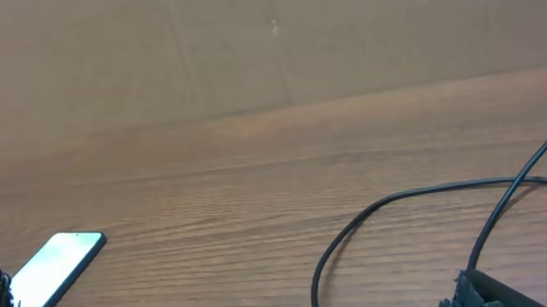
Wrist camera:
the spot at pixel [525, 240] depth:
33 centimeters
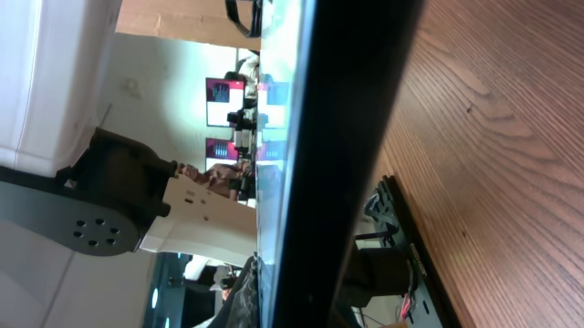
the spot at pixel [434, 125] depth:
41 centimeters
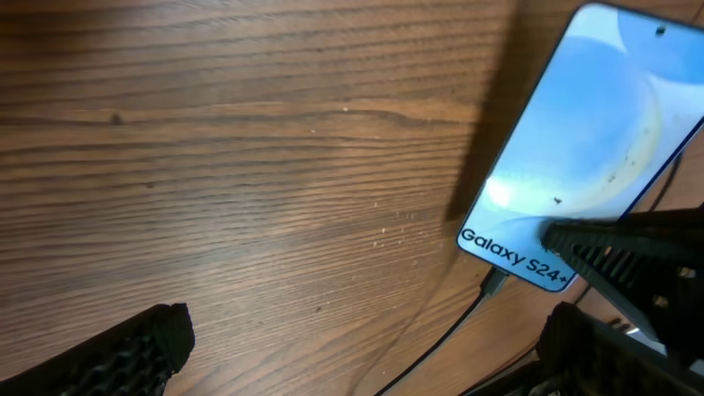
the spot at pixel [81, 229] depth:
15 centimeters
